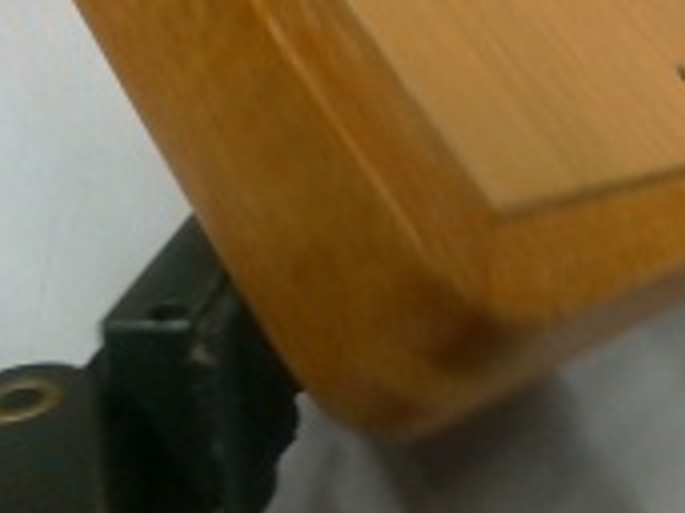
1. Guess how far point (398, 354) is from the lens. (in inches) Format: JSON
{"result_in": 2.4}
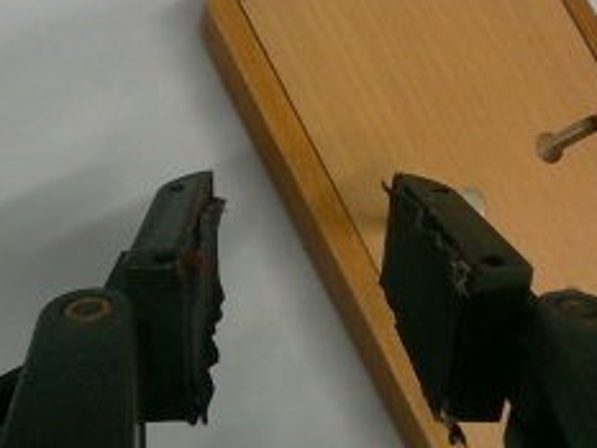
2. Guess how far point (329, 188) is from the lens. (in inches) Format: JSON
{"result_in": 6.3}
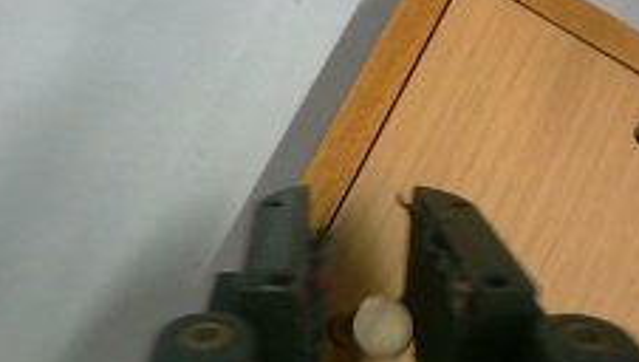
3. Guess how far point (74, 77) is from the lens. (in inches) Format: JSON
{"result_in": 5.4}
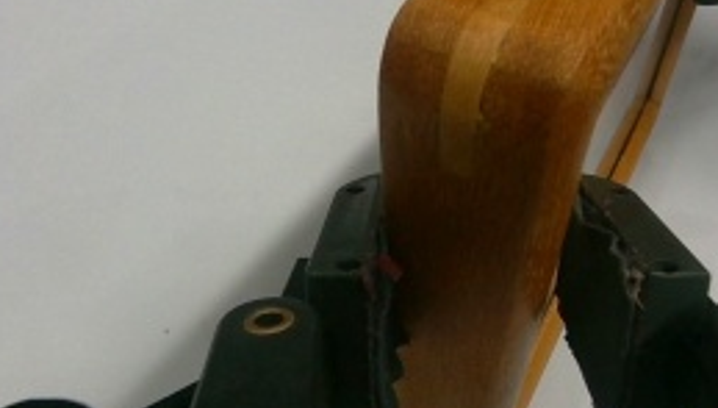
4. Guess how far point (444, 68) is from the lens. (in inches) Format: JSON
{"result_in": 2.6}
